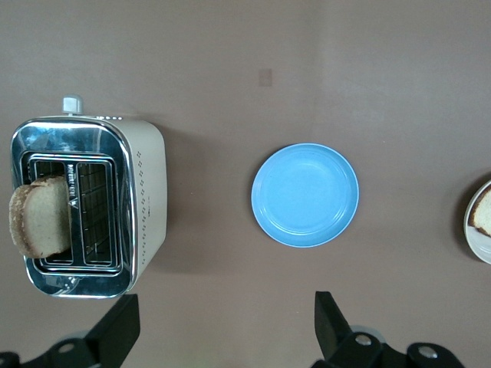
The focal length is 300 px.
From the gripper's fingertips, what is the position of the toaster, in millimetres? Axes: x right, y down, z forward. [-161, -98, 204]
Find the displacement vector from the gripper fingertips to the bread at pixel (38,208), in millimetres, with components along the camera axes, x right, y down, z forward. [-243, -36, 192]
